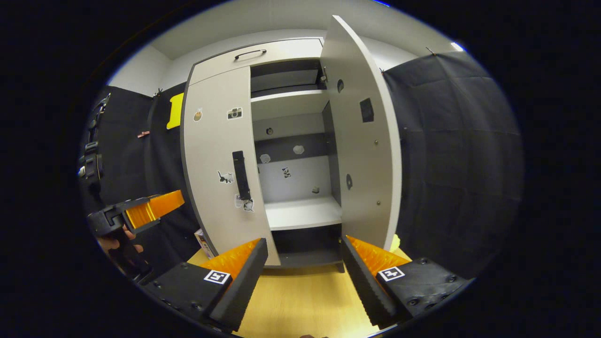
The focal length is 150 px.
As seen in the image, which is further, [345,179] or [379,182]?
[345,179]

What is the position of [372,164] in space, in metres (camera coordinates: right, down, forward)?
(0.100, -0.014, 0.194)

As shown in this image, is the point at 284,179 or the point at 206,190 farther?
the point at 284,179

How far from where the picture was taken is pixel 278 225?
16.84 inches

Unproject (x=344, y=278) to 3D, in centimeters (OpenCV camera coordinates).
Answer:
(16.2, 45.4, 41.5)

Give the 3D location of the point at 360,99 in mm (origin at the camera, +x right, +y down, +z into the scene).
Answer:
(87, -123, 184)

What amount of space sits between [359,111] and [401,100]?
881 mm

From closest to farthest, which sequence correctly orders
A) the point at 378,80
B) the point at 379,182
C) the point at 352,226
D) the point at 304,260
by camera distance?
the point at 378,80, the point at 379,182, the point at 352,226, the point at 304,260

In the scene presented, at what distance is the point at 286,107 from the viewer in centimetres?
49.4

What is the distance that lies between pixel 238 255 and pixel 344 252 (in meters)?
0.10

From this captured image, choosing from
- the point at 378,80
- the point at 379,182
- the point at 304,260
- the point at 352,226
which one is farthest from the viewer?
the point at 304,260

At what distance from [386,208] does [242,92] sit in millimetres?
423

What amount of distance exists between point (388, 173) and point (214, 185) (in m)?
0.39

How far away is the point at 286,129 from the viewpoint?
2.033ft

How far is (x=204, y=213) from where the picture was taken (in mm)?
367

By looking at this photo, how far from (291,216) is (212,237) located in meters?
0.28

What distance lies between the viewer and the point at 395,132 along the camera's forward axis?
0.13m

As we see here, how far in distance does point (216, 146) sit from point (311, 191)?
45.4 centimetres

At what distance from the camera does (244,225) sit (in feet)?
1.24

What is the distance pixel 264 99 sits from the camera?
15.34 inches

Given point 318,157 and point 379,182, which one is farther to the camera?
point 318,157

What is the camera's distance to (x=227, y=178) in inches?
13.82

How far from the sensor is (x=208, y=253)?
0.50 m
